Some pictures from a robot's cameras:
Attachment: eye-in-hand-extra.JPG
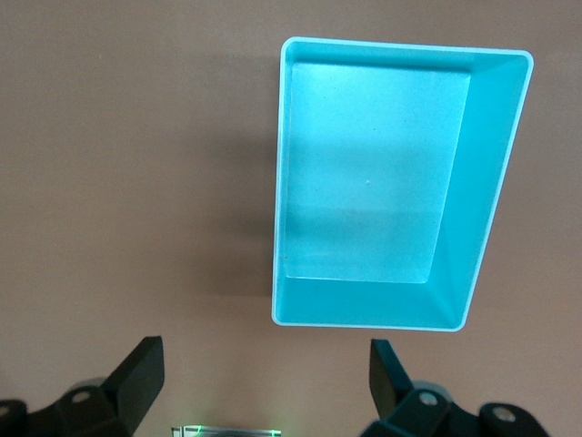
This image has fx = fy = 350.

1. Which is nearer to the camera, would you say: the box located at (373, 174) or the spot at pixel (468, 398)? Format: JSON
{"answer": "box located at (373, 174)"}
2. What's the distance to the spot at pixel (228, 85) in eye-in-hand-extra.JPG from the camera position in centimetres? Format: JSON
{"answer_cm": 43.2}
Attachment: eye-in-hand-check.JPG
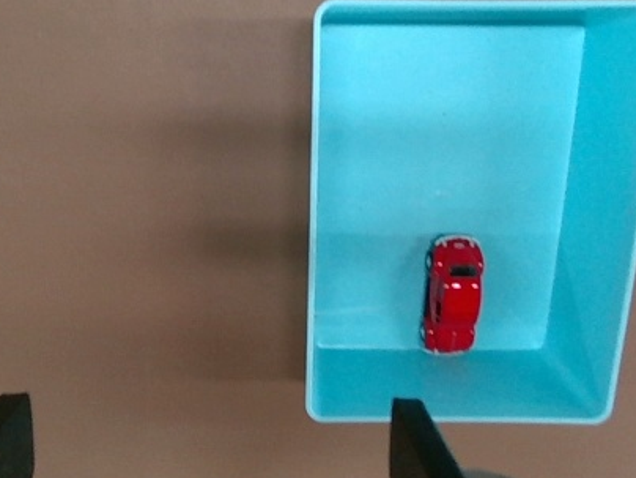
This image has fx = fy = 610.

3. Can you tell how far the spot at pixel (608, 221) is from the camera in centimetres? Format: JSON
{"answer_cm": 49.6}
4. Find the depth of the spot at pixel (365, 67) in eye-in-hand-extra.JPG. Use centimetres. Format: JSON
{"answer_cm": 42.6}
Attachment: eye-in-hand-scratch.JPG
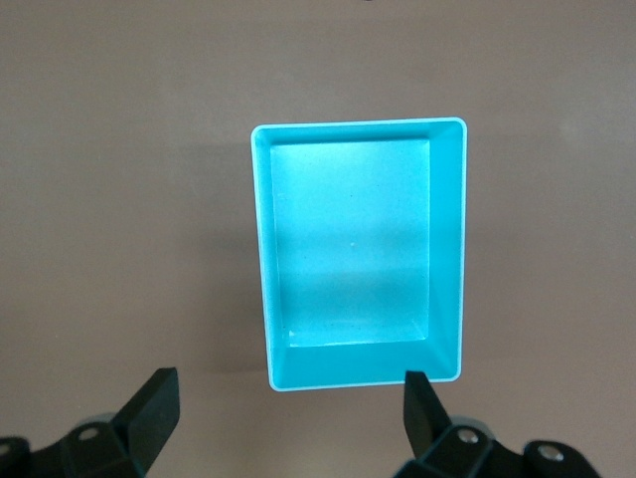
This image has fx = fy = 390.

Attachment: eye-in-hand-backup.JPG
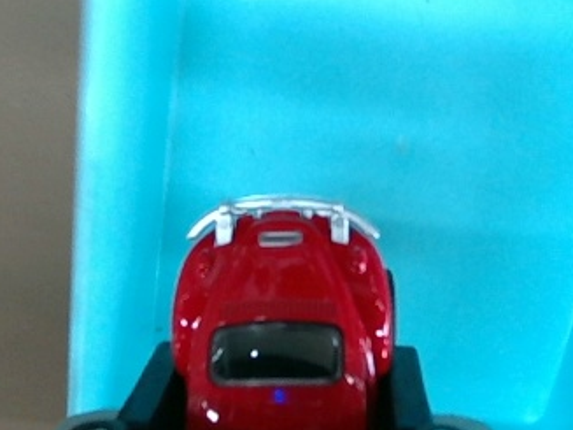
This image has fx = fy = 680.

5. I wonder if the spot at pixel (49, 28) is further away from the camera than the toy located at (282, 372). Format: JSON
{"answer": true}
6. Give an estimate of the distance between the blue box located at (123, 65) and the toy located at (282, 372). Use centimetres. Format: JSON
{"answer_cm": 14.5}
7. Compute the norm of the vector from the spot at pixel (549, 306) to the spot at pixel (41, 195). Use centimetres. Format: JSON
{"answer_cm": 26.2}
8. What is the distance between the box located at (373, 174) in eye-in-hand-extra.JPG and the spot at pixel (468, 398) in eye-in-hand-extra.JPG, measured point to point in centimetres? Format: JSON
{"answer_cm": 44.2}
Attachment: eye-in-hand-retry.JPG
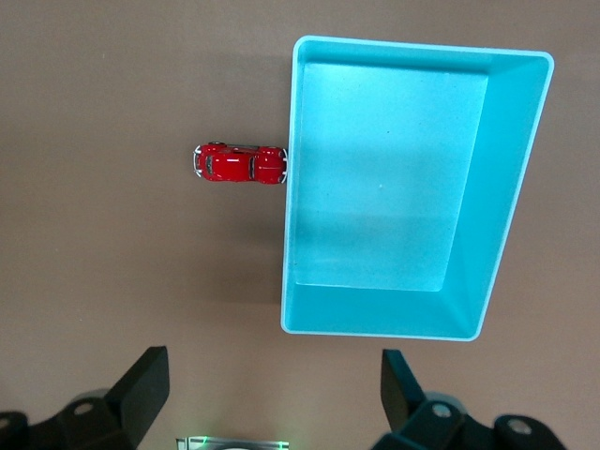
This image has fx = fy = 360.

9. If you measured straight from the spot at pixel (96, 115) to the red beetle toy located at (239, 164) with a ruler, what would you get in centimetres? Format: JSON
{"answer_cm": 19.0}
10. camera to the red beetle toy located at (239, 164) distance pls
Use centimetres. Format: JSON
{"answer_cm": 42.8}
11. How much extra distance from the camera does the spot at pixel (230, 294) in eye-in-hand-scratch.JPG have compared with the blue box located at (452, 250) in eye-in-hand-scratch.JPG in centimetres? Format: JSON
{"answer_cm": 8.2}
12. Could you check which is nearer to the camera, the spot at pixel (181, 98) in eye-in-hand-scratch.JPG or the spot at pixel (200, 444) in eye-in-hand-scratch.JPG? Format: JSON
{"answer": "spot at pixel (181, 98) in eye-in-hand-scratch.JPG"}
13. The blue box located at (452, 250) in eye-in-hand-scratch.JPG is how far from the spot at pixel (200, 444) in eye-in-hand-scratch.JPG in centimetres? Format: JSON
{"answer_cm": 48.1}
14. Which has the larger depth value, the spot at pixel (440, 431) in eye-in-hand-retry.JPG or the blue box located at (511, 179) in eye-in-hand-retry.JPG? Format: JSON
{"answer": "blue box located at (511, 179) in eye-in-hand-retry.JPG"}
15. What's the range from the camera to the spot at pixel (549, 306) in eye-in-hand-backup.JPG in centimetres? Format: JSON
{"answer_cm": 35.2}
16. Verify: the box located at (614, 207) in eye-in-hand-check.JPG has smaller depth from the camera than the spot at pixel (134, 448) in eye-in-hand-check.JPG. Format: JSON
{"answer": true}
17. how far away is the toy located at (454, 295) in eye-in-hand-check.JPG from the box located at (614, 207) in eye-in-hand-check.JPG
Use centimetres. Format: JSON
{"answer_cm": 14.3}
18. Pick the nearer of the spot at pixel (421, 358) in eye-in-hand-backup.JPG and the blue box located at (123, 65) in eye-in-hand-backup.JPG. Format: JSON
{"answer": "blue box located at (123, 65) in eye-in-hand-backup.JPG"}
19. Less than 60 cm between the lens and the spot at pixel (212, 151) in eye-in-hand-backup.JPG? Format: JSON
{"answer": true}
